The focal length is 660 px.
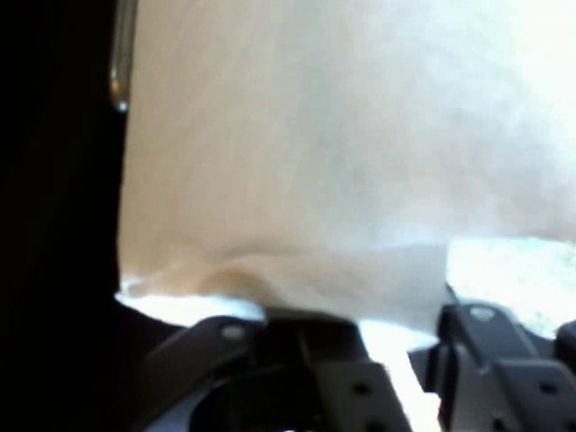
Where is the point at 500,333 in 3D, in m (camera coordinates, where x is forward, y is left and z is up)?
(0.125, -0.039, -0.022)

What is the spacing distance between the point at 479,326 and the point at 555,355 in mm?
14

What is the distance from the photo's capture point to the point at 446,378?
129 mm

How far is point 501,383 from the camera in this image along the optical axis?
0.329 feet

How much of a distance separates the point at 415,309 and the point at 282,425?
0.033 metres

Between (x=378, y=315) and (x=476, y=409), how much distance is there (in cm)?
2.4

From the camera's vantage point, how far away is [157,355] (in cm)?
11.2

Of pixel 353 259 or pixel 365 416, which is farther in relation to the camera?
pixel 353 259

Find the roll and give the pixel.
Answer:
(329, 99)

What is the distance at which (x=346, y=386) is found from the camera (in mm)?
98

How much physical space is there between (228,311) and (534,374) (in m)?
0.054

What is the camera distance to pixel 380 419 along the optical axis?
91mm

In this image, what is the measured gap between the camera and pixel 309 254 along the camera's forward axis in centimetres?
11.3

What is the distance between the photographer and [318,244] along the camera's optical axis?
0.112 m

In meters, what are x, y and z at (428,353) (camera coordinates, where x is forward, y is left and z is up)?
(0.138, -0.029, -0.029)

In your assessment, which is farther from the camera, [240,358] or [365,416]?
[240,358]

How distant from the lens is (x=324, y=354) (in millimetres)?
116
